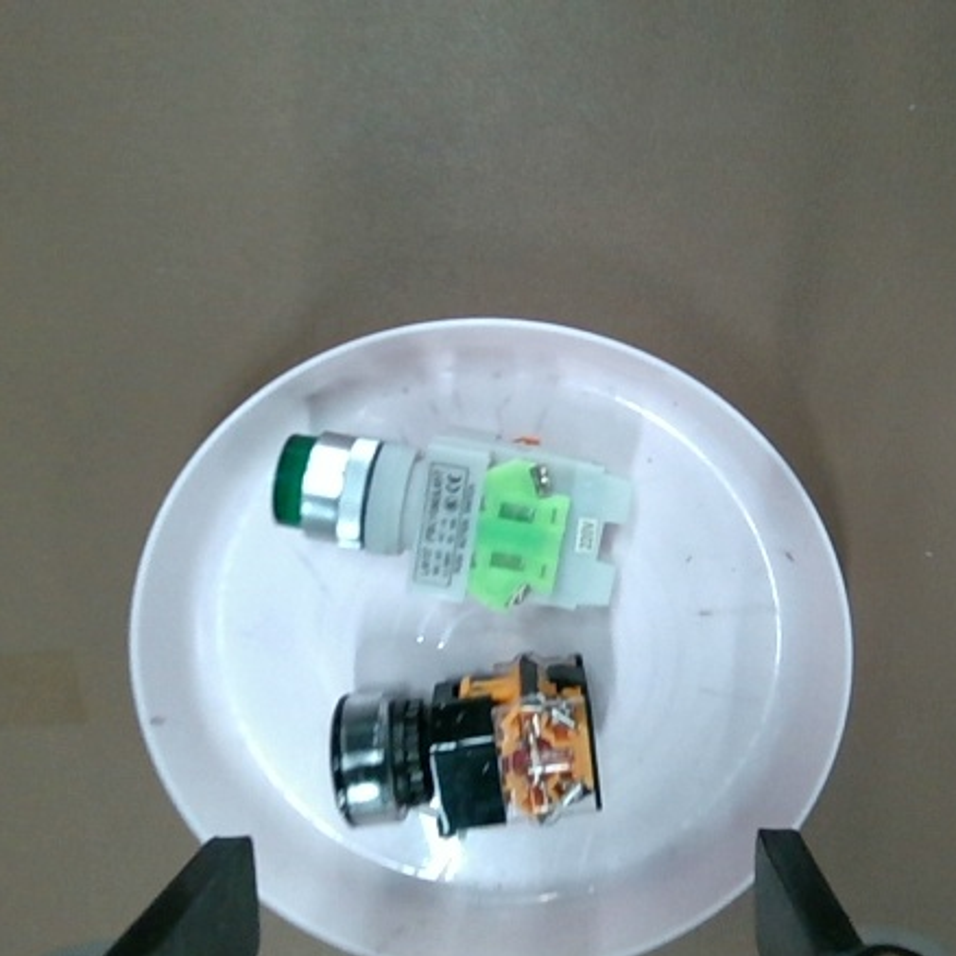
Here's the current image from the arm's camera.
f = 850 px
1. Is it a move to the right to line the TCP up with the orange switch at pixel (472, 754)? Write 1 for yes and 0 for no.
0
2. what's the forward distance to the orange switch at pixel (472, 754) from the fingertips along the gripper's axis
I'd say 0.049 m.
